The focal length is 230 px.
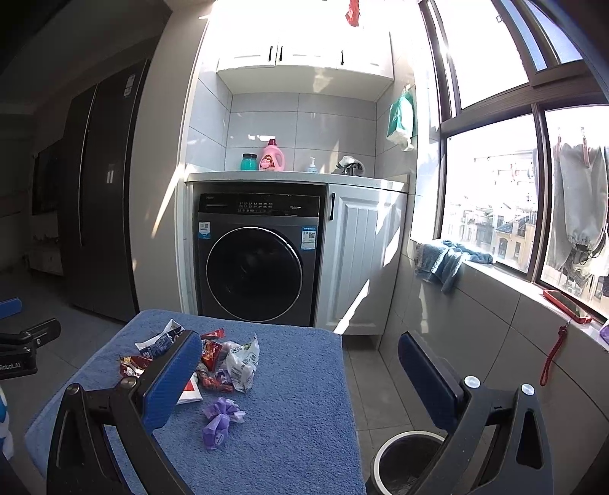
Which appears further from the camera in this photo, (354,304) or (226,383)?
(354,304)

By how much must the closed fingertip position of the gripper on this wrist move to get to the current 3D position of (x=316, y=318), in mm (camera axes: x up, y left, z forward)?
(-249, -86, 1112)

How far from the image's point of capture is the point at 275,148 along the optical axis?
148.1 centimetres

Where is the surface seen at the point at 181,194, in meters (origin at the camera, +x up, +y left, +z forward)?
(0.350, 0.583, 1.006)

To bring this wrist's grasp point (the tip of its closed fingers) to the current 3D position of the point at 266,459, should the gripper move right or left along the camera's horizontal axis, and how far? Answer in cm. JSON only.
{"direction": "left", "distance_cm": 5.1}

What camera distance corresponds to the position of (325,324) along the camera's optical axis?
4.108 feet

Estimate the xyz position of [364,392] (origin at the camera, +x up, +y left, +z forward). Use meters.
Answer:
(-0.608, -0.308, 0.973)

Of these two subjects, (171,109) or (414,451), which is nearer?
(414,451)

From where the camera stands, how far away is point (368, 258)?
3.758 ft

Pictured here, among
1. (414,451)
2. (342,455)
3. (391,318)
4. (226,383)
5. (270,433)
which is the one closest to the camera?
(342,455)

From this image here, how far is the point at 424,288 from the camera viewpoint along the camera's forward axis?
0.87 m

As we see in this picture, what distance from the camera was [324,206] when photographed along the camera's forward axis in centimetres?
107.5

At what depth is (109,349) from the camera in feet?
1.36

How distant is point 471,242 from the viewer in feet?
2.49

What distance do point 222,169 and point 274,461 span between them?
174.1cm

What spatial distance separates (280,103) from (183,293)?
1484 millimetres

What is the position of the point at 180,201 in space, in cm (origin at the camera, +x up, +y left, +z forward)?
(31.2, 58.7, 101.7)

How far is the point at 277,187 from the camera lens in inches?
41.58

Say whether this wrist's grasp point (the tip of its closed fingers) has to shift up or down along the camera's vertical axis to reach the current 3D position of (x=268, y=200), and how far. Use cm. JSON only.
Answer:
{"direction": "up", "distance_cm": 33.4}

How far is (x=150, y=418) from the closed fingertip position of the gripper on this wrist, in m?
0.09

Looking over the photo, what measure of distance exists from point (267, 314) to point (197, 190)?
72.7 cm

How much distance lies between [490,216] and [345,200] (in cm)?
66.0

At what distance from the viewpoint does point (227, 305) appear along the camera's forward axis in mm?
1170

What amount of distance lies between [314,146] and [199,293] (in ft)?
4.15

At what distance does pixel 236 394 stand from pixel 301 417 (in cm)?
13.1

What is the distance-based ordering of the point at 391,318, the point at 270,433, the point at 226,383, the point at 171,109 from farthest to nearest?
the point at 391,318
the point at 171,109
the point at 226,383
the point at 270,433
